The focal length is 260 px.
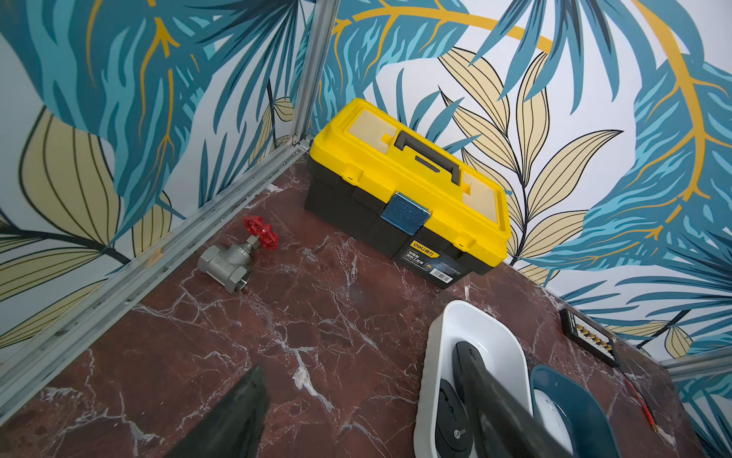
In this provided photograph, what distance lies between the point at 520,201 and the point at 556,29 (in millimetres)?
312

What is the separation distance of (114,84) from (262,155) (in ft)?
1.182

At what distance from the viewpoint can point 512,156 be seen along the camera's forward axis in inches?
21.88

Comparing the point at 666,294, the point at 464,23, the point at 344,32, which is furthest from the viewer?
the point at 666,294

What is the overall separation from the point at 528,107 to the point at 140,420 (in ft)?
2.366

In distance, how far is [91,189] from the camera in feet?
0.895

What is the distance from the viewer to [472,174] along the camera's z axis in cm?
48.3

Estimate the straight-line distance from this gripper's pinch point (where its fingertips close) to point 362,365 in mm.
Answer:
323

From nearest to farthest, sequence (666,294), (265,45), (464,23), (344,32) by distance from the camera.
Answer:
(265,45), (464,23), (344,32), (666,294)

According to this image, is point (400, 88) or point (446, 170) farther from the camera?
point (400, 88)

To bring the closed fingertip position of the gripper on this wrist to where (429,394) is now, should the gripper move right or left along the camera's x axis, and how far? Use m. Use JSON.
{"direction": "right", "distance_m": 0.090}

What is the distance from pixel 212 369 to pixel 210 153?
30.7 centimetres

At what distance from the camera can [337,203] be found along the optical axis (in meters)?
0.458

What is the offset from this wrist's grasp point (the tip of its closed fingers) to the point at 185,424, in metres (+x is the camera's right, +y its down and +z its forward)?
(-0.195, 0.148, 0.181)

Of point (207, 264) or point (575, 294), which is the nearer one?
point (207, 264)

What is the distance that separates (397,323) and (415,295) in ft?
0.240

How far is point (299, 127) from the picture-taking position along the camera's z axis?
2.144 feet

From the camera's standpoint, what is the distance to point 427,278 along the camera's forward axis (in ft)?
1.691

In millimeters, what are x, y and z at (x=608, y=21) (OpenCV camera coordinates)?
(379, -301, 398)

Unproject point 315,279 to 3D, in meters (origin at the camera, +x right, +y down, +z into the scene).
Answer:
(-0.083, 0.081, 0.432)

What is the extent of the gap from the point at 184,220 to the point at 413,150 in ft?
1.368

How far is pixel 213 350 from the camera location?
1.060ft

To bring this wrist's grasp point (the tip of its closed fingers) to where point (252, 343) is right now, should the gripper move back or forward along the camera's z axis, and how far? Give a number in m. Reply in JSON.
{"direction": "forward", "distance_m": 0.249}

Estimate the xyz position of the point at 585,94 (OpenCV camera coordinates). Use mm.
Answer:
(393, -224, 455)

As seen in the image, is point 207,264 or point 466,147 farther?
point 466,147

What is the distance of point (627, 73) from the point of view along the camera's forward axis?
1.384 ft

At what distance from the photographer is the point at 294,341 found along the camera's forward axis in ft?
1.200
